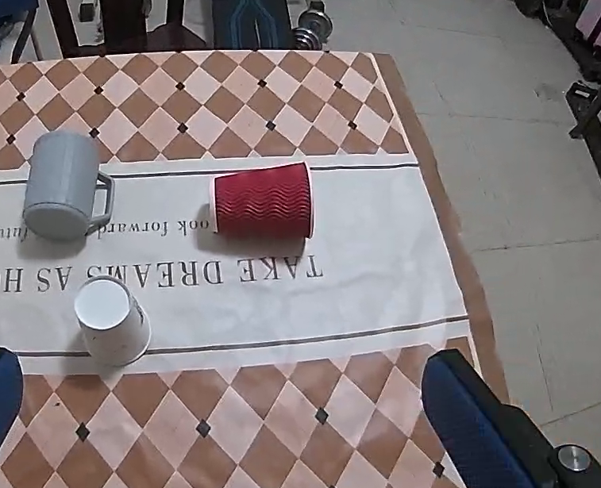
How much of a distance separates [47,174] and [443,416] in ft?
1.57

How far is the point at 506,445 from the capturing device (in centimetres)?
8.7

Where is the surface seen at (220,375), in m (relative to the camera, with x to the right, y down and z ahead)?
(-0.079, 0.135, 0.483)

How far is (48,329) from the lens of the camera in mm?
464

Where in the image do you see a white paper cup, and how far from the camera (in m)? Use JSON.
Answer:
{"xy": [110, 320], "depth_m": 0.401}

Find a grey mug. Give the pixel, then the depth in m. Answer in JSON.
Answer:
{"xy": [64, 185], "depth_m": 0.467}

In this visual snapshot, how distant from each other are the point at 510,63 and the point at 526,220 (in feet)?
3.15

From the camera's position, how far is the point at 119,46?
115.4cm

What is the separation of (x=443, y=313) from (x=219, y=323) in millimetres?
263

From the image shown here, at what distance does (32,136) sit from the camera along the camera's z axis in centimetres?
57.5

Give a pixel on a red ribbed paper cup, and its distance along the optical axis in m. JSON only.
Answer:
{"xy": [263, 200], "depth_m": 0.514}

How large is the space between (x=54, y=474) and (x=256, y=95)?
0.55 m

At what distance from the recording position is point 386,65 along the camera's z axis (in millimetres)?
772

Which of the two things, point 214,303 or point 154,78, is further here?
point 154,78

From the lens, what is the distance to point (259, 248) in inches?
22.10

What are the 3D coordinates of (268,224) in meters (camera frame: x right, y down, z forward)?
(-0.034, -0.021, 0.524)

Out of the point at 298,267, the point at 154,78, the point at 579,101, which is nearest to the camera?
the point at 298,267

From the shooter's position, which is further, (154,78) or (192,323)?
(154,78)

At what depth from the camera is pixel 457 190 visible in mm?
1629

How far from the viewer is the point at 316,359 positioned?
51.1 cm
